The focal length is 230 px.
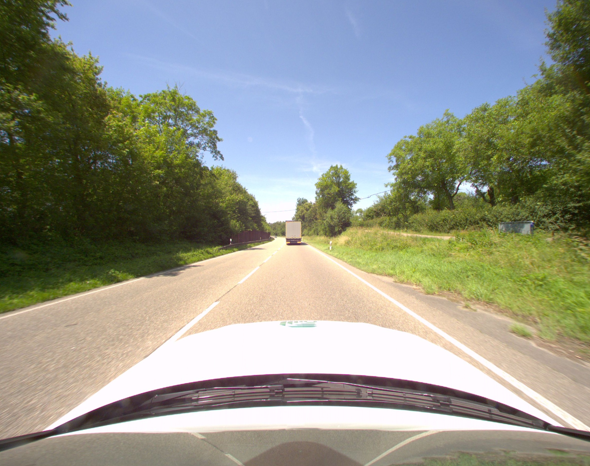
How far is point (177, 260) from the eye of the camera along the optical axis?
41.7 ft

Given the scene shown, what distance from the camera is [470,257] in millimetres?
7624

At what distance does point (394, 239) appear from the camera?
18059mm

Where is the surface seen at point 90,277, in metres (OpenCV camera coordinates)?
(-6.92, 1.49, 7.81)

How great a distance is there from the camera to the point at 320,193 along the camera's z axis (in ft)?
162

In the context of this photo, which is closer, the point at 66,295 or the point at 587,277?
the point at 587,277

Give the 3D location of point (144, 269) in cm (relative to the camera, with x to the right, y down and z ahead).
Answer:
(-660, 158, 1009)

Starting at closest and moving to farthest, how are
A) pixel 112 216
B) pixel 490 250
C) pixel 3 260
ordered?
pixel 490 250 < pixel 3 260 < pixel 112 216

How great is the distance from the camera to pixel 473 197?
2481cm

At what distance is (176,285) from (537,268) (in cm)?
990

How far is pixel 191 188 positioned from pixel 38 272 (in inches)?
577

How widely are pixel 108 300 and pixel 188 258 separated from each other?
8650mm

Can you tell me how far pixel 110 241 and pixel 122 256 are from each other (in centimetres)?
161

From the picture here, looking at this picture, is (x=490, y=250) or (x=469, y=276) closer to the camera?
(x=469, y=276)

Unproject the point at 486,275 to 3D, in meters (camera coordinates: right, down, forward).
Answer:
(5.19, 1.12, 6.22)

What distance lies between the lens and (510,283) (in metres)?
5.85

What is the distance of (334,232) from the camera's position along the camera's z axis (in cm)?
4259

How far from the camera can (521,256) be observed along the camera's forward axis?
6582 mm

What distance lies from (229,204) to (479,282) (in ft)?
109

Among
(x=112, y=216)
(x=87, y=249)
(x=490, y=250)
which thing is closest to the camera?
(x=490, y=250)

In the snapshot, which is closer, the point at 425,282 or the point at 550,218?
the point at 425,282

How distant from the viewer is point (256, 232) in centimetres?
5594

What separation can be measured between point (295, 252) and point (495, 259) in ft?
47.7
